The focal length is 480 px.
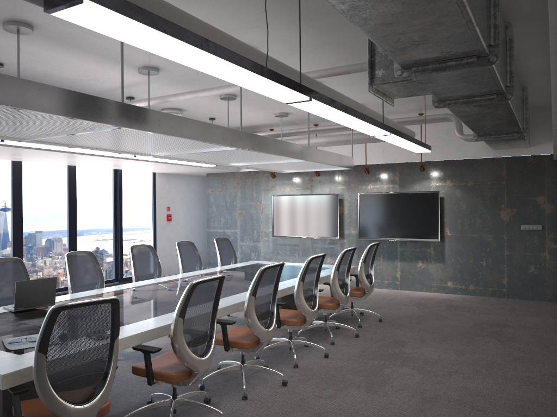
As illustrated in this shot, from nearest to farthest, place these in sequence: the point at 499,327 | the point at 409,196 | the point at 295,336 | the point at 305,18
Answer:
1. the point at 305,18
2. the point at 295,336
3. the point at 499,327
4. the point at 409,196

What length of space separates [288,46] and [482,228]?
5.62 metres

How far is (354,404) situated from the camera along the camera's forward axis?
4.04m

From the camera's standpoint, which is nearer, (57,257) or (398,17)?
(398,17)

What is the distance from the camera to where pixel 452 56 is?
10.8 feet

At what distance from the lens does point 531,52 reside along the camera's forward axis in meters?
5.33

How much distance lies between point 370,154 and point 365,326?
4.23m

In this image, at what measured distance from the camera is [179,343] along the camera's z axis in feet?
11.3

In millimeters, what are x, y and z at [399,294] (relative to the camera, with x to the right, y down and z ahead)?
(2303, 1630, 9178)

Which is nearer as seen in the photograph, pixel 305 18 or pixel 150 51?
pixel 150 51

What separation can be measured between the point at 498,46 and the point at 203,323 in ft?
9.56

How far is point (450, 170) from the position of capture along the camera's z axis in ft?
29.8

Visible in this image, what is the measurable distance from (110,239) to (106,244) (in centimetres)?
16

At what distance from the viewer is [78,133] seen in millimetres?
4008

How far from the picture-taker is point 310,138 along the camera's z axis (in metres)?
8.58

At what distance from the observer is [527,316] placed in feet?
23.7

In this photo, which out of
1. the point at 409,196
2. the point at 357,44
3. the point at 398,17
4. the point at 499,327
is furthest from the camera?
the point at 409,196

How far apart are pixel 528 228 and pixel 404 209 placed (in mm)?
2172

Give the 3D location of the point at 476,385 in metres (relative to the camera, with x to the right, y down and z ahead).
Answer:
(1.83, 1.64, 4.45)

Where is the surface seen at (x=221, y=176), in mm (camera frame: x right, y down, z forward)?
(-1385, -788, 11751)

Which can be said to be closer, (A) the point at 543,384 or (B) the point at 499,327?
(A) the point at 543,384

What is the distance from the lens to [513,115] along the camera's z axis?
5438 millimetres

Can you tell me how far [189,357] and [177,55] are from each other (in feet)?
6.97
